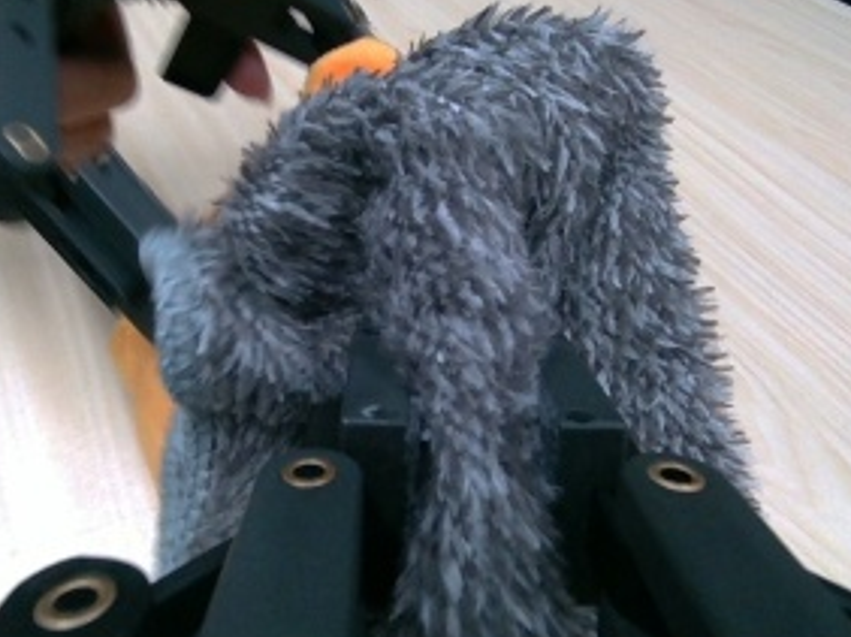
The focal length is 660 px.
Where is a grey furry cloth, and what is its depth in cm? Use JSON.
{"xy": [448, 209], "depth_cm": 8.3}
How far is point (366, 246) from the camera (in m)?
0.092
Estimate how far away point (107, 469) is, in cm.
19.4
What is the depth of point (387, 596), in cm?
7.5
